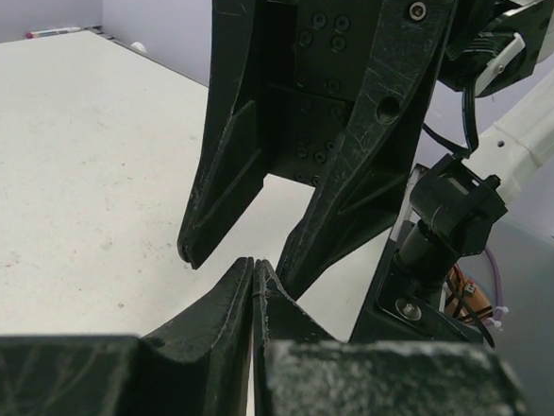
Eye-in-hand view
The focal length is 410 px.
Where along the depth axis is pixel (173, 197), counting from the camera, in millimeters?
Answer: Around 491 mm.
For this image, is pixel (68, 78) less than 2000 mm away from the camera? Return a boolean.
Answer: True
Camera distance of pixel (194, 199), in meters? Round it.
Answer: Estimated at 0.16 m.
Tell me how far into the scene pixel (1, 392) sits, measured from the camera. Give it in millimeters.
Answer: Pixel (1, 392) sits about 30 mm away.
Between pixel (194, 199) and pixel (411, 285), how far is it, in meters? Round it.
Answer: It's about 0.38 m.
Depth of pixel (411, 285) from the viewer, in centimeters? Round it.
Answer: The camera is 48 cm from pixel (411, 285).
